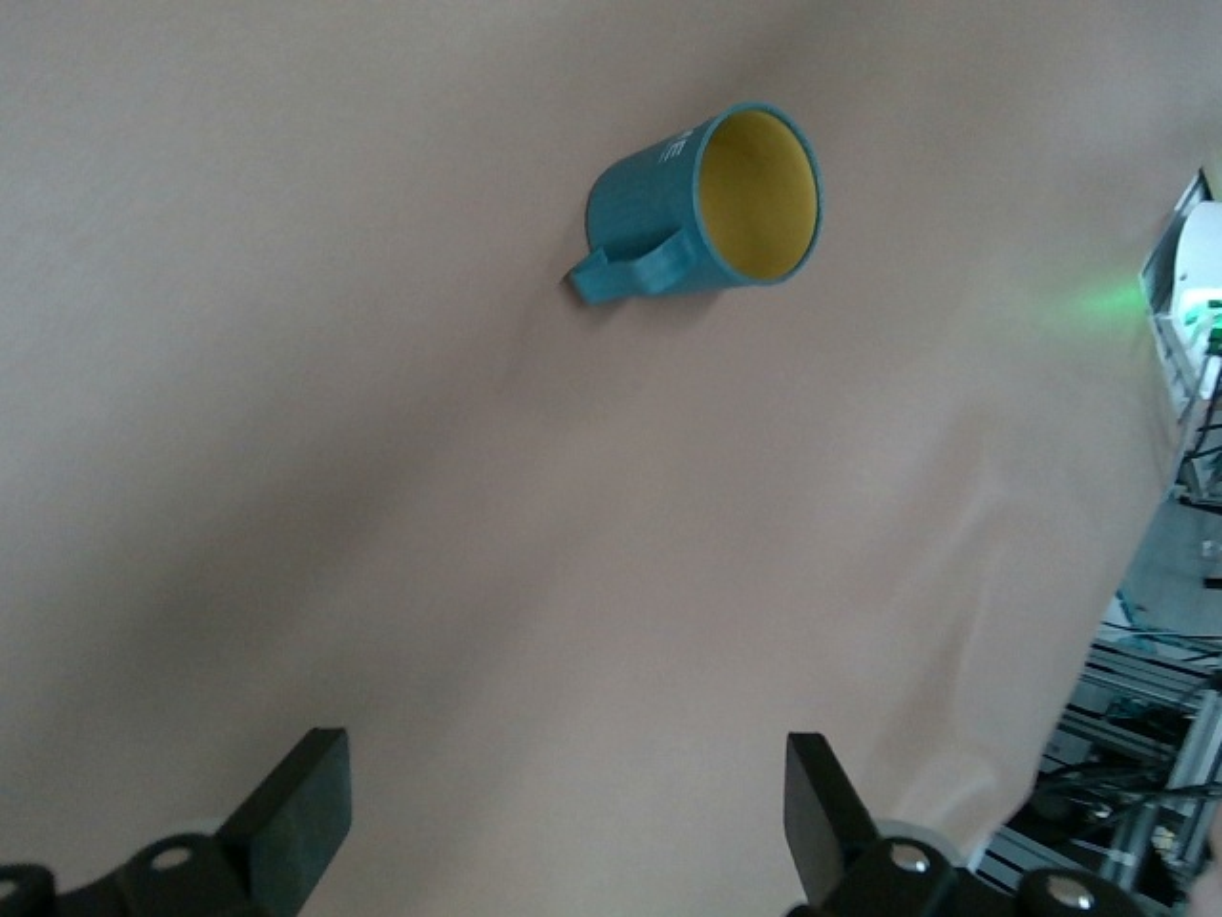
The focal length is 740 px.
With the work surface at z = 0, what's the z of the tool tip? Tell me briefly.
The tool tip's height over the work surface is 21.2 centimetres.

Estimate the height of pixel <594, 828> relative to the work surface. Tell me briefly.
Relative to the work surface, the height of pixel <594, 828> is 0.0 centimetres.

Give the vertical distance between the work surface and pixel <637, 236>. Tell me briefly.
Measured up from the work surface, pixel <637, 236> is at 5.2 centimetres.

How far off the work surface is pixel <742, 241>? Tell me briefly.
Measured up from the work surface, pixel <742, 241> is at 5.7 centimetres.

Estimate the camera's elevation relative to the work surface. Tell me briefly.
The lens's height over the work surface is 34.7 centimetres.

